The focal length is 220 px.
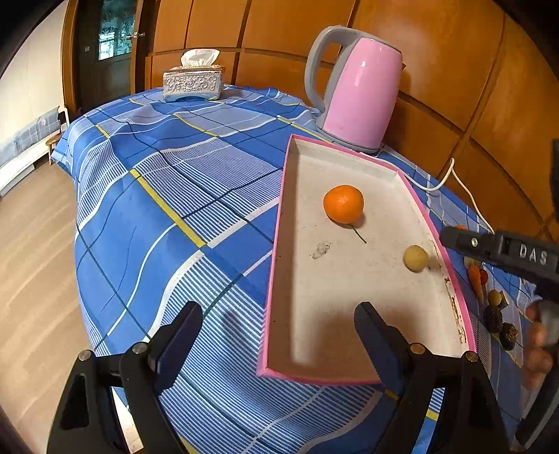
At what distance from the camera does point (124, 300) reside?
6.48 inches

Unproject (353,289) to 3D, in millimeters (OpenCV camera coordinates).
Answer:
(61, 38, 163)

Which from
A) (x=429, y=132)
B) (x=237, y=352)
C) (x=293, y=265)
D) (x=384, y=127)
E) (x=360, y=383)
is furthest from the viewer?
(x=429, y=132)

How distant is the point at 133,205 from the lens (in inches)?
7.13

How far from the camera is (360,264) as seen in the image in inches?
7.18

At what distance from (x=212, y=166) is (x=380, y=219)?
0.214 m

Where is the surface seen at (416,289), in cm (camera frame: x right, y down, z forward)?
(13.7, 4.6, 17.6)

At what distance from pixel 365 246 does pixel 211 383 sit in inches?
7.07

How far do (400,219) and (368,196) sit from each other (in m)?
0.053

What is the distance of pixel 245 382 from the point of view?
12.0 cm

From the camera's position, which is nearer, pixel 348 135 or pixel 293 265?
pixel 293 265

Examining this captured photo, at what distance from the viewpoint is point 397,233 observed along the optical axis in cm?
22.6

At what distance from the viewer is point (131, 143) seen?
0.847 feet

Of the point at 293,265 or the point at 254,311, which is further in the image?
the point at 293,265

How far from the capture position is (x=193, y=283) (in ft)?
0.481

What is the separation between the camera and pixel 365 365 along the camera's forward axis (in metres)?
0.123

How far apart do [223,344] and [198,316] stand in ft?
0.128

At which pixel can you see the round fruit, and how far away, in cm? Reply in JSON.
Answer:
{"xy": [416, 258], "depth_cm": 17.5}
